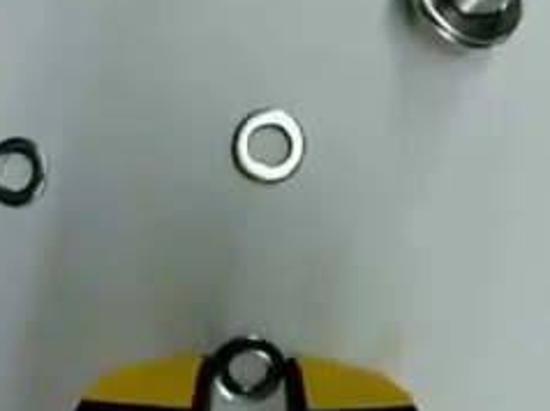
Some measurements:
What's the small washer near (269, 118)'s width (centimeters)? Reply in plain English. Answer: Around 1.8 cm, I'd say.
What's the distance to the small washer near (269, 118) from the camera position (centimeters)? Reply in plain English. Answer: It's roughly 12.9 cm from the lens.
